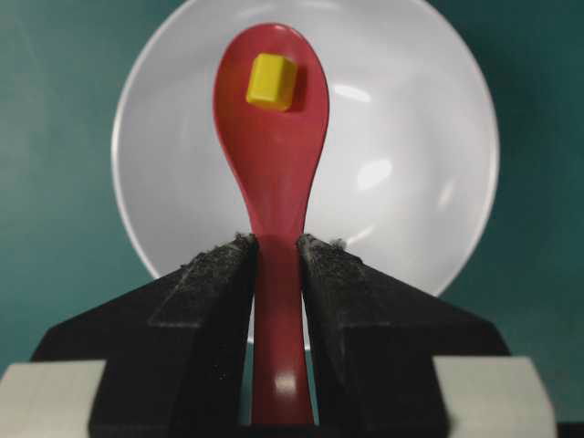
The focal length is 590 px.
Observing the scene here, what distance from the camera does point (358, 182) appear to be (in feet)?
0.98

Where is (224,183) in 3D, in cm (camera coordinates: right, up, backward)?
(-3.2, 2.2, -30.0)

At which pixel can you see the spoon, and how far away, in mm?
[274, 182], 174 mm

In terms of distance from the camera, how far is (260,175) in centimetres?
17.4

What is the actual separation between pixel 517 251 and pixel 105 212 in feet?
0.72

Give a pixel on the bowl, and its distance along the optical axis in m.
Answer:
(411, 182), 0.286 m

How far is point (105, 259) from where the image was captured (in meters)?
0.33

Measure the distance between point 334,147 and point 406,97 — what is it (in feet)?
0.15

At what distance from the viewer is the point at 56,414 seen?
2.68 inches

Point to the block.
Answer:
(271, 80)

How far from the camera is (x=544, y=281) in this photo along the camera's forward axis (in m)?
0.30

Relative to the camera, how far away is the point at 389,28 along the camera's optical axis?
0.25 metres

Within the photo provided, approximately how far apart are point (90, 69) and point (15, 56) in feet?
0.15

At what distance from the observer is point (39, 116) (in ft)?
1.08

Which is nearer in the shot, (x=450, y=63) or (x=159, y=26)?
(x=450, y=63)

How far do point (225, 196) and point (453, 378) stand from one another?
9.29 inches

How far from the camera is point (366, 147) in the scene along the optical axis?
0.29 meters

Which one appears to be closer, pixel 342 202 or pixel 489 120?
pixel 489 120

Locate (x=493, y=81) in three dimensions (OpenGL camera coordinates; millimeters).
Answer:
(101, 72, -291)
